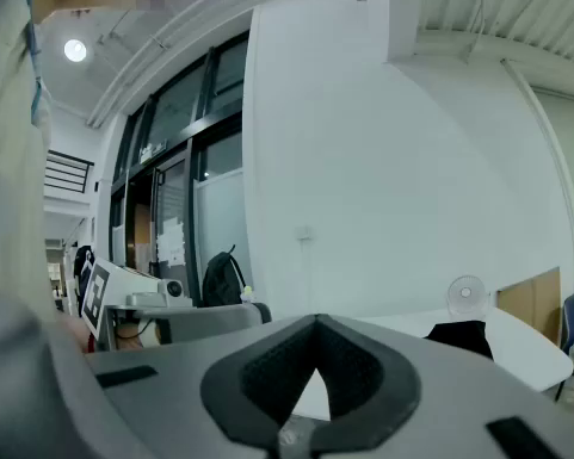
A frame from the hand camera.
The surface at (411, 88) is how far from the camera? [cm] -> ~84.2cm.
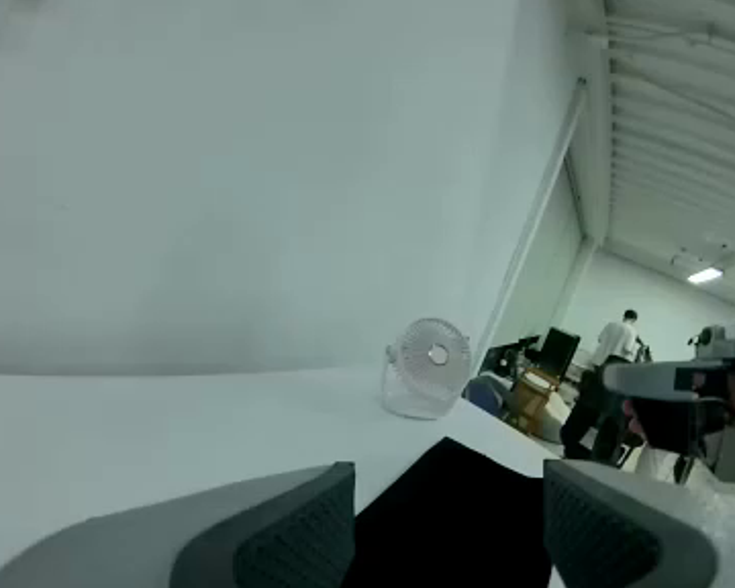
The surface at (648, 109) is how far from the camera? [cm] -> ~145.6cm.
